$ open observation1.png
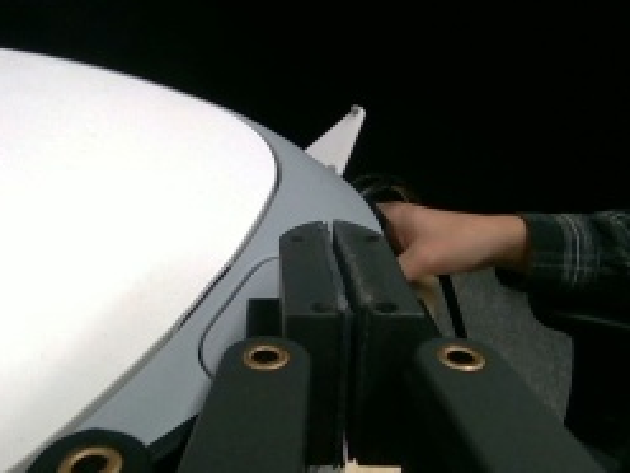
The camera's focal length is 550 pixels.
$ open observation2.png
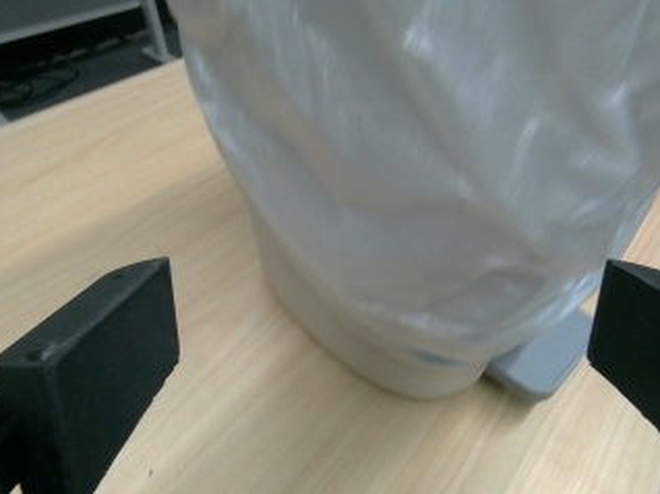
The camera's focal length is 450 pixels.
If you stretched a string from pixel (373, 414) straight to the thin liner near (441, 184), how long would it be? approx. 0.18m
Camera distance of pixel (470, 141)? approx. 0.10m
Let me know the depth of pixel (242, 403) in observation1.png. approx. 0.06m
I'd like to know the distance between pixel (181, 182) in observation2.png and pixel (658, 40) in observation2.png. approx. 0.36m
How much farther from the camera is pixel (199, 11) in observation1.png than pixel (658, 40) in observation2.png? 1.27m
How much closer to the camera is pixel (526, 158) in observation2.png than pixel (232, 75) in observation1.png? 1.35m
